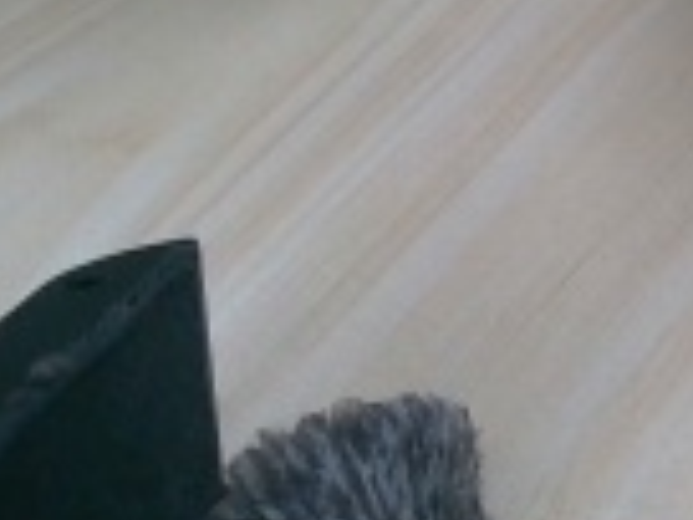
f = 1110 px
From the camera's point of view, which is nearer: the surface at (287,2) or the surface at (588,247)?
surface at (588,247)
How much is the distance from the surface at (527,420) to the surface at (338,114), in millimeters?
69
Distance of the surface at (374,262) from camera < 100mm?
No.
